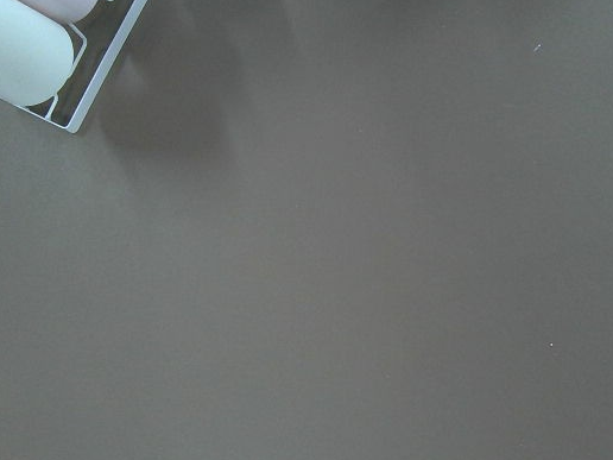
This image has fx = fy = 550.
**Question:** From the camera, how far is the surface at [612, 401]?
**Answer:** 0.415 m.

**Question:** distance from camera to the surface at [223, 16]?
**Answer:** 0.526 m.

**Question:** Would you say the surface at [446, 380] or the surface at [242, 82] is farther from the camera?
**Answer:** The surface at [242, 82].

